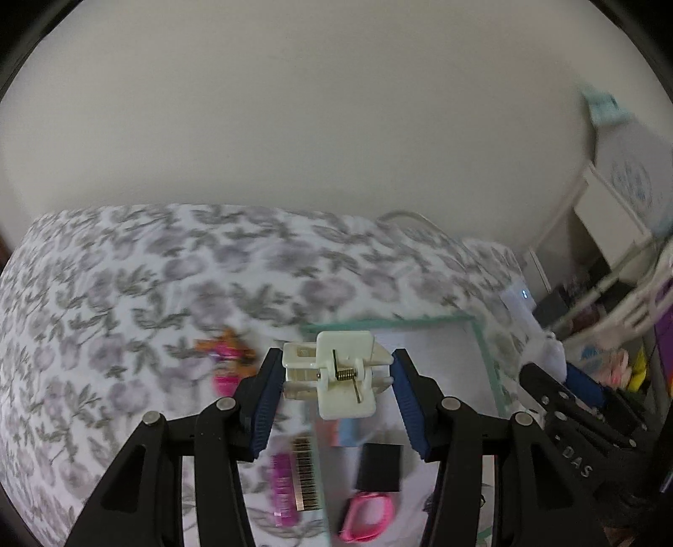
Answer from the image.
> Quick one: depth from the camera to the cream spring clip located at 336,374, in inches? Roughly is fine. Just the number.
4
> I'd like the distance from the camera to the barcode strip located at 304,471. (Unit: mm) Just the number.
199
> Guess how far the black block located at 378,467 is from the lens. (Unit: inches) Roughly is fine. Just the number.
8
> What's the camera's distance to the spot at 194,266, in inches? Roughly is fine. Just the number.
13
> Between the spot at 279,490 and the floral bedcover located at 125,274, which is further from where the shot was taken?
floral bedcover located at 125,274
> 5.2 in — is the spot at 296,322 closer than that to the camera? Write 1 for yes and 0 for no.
0
